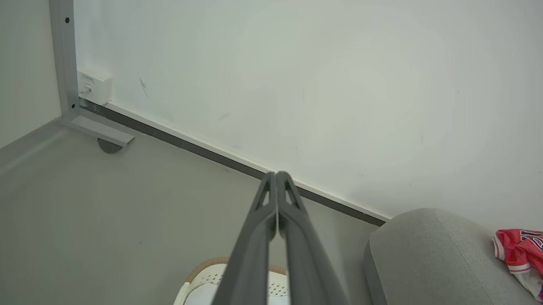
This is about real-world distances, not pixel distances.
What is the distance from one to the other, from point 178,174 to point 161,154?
9.2 cm

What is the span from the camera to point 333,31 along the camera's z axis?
1.666 feet

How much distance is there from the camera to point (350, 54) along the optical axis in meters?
0.535

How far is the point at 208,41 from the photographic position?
535 millimetres

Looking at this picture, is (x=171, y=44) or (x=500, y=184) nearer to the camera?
(x=171, y=44)

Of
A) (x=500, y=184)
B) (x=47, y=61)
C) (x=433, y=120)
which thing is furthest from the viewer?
(x=500, y=184)

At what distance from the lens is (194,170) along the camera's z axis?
0.680 m

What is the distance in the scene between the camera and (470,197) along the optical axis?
792mm

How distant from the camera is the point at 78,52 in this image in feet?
1.836

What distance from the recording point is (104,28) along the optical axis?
52.6 cm

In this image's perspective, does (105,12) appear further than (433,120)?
No

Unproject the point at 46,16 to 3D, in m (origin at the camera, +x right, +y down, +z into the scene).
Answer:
(-0.426, -0.250, 0.365)

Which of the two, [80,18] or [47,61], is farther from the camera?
[80,18]

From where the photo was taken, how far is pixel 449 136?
0.650 m

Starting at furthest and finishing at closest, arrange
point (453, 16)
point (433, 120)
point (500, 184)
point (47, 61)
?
1. point (500, 184)
2. point (433, 120)
3. point (453, 16)
4. point (47, 61)

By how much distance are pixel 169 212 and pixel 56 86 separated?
39.8 cm

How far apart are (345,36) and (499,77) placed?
0.458m

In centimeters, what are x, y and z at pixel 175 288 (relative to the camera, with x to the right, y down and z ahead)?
(-19.7, 29.8, 42.7)

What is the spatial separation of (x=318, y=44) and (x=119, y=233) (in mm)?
650

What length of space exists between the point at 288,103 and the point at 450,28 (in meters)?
0.443

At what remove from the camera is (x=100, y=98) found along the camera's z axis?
0.598m

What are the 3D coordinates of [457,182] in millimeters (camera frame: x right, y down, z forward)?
(710, 136, 754)

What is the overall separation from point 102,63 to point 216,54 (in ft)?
1.114
